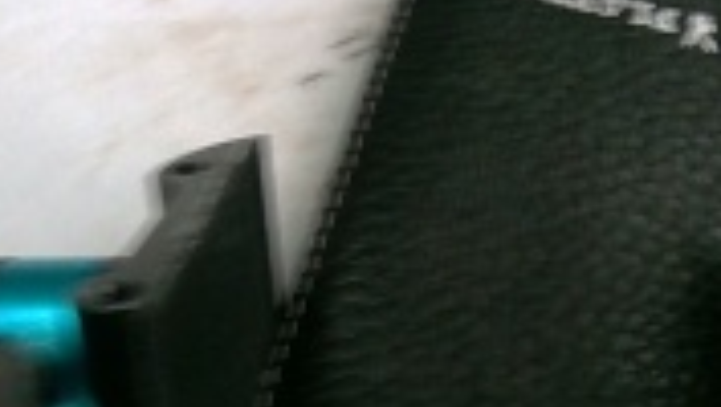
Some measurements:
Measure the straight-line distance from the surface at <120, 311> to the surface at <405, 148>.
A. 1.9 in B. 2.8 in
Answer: A.
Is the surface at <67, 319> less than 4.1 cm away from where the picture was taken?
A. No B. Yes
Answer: A.
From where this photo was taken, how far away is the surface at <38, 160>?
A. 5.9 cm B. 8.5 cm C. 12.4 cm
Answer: C.
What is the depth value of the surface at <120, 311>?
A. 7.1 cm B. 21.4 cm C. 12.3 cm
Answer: A.
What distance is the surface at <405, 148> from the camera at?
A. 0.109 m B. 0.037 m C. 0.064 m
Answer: A.
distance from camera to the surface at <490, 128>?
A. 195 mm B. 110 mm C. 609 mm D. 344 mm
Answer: B.
